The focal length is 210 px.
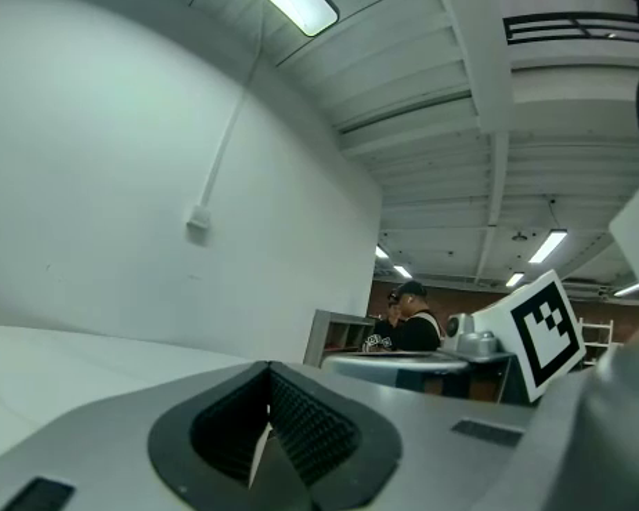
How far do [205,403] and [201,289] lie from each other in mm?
894

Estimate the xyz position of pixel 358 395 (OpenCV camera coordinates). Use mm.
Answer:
(18, 55, 75)

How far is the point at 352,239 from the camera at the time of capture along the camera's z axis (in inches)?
73.10

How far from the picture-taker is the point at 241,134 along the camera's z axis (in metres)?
0.946

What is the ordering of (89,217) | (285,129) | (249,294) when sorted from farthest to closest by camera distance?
(285,129)
(249,294)
(89,217)

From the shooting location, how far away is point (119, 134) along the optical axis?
1.619 ft

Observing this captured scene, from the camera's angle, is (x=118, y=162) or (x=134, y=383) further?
(x=118, y=162)

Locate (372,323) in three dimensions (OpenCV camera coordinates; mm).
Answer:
(526, 649, 1986)

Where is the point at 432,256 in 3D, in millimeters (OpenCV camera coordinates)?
(2434, 4, 4443)

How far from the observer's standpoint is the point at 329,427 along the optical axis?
0.064m

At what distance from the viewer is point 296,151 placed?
1.280 metres

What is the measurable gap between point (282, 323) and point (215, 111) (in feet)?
4.070

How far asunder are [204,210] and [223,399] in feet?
2.867

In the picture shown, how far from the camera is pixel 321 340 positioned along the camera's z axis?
1.392 metres

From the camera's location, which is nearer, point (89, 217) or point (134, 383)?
point (134, 383)

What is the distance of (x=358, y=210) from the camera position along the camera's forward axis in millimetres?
1968

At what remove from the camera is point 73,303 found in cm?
39.3

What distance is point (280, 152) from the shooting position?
3.826 ft

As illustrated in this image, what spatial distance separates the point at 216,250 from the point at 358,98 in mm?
1483

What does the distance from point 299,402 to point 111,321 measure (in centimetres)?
87.1

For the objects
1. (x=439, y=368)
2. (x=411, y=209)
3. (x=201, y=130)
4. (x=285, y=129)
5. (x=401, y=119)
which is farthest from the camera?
(x=411, y=209)

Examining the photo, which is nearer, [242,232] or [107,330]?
[107,330]

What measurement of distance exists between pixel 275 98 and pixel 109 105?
955 millimetres
